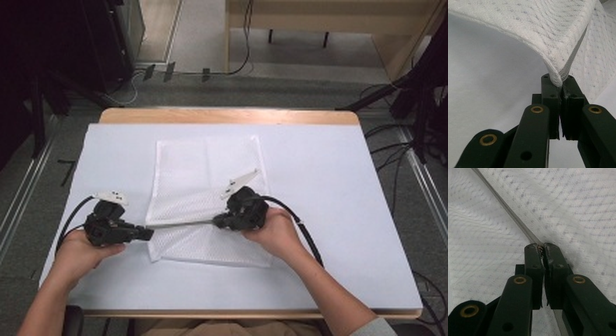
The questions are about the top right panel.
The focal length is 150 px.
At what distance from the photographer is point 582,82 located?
0.152 meters

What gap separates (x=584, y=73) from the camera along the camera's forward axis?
15.8cm

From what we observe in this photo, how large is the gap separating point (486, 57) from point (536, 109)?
0.078 meters

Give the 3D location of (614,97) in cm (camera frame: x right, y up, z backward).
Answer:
(9.2, -1.5, -16.4)

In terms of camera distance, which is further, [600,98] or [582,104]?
[600,98]

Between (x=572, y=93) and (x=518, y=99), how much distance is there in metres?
0.059

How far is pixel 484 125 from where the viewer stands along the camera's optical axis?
117 millimetres

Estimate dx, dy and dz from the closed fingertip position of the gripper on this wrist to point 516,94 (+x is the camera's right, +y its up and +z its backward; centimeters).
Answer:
(-3.0, -0.7, -2.1)

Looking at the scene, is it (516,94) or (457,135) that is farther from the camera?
(516,94)

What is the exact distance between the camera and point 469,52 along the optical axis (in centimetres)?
12.9

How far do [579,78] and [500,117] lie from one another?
0.085 metres

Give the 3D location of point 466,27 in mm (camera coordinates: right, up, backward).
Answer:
(-56, 49, -134)

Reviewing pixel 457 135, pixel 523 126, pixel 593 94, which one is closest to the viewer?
pixel 523 126

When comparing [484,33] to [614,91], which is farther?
[614,91]

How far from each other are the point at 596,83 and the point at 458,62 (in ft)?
0.436

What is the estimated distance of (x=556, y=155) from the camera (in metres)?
0.127

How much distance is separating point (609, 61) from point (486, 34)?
0.456 ft

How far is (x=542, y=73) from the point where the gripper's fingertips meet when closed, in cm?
3.6

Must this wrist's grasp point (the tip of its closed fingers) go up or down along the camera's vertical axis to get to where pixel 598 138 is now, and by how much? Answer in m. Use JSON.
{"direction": "down", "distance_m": 0.019}

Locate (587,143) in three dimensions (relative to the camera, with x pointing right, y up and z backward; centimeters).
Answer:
(2.7, -2.9, -7.1)

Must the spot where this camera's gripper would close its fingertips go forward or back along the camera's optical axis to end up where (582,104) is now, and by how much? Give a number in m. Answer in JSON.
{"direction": "back", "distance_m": 0.033}

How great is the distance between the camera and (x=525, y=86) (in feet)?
0.444

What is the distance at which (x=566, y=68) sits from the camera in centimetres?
10.6

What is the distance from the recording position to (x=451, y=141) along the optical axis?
108 millimetres

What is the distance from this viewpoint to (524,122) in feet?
0.217

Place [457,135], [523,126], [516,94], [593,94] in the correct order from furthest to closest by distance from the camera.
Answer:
1. [593,94]
2. [516,94]
3. [457,135]
4. [523,126]

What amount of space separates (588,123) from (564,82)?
0.118 feet
